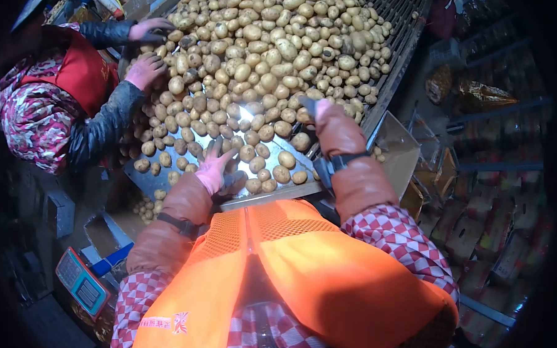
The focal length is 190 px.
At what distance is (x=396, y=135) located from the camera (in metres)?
0.658

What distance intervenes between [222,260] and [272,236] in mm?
77

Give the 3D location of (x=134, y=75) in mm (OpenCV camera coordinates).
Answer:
(-393, -265, 357)

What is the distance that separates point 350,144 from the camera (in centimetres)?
36.9

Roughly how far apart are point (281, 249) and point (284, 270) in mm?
38

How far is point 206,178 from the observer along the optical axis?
43.3 cm

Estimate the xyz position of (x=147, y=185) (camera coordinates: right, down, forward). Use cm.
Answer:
(-44.4, 4.7, 53.7)

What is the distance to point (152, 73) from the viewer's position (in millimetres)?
381

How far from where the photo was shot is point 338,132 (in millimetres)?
380

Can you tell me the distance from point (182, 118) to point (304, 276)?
53.2 cm

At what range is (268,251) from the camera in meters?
0.222

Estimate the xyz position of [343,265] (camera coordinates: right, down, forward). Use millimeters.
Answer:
(70, 99, 180)

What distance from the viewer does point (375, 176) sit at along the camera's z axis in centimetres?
32.6

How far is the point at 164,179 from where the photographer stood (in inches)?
21.35

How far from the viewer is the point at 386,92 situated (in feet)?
1.820

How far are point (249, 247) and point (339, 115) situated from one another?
1.049 feet
